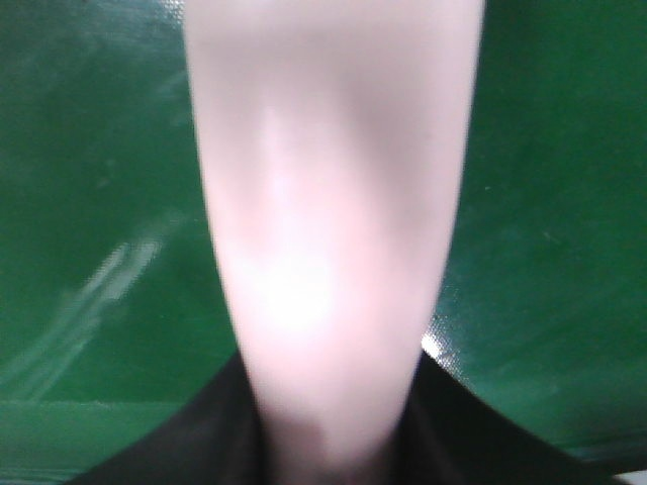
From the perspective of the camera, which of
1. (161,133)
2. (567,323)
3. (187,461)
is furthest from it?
(567,323)

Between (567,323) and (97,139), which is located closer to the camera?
(97,139)

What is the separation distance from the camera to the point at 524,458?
0.063 m

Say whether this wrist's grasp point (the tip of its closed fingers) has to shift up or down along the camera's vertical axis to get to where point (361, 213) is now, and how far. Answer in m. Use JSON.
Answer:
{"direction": "up", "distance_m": 0.032}

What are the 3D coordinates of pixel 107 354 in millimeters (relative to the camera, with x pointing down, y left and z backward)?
(47, 79, -183)

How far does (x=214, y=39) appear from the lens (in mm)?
70

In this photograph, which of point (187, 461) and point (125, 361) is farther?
point (125, 361)

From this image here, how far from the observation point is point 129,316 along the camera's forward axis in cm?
17.5

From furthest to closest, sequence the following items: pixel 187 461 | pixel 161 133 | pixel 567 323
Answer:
1. pixel 567 323
2. pixel 161 133
3. pixel 187 461

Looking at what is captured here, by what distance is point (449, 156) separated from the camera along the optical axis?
0.269 feet

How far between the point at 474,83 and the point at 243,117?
0.288 ft

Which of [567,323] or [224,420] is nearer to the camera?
[224,420]

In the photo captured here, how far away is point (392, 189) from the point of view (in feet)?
0.244

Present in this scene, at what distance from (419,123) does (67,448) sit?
0.676 feet

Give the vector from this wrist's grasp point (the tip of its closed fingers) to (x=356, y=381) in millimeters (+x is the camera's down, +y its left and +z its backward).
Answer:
(-5, -5, 38)

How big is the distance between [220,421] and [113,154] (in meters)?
0.101

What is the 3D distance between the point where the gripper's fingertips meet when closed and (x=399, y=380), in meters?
0.037

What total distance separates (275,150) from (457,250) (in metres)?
0.104

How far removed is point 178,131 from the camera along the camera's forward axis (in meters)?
0.144

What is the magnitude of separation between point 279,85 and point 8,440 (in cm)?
21.1

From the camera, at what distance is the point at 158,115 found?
14.2 centimetres

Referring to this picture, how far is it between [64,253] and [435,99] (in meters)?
0.138

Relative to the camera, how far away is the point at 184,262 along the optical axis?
0.164 metres

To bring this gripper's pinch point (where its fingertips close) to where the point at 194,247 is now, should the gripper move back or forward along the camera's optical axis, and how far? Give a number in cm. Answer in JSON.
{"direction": "forward", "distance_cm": 4.1}

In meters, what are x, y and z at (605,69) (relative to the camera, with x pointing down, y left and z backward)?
(-0.042, -0.075, -0.135)

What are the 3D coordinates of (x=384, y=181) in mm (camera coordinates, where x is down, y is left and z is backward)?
(-7, -9, -73)

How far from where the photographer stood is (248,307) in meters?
0.082
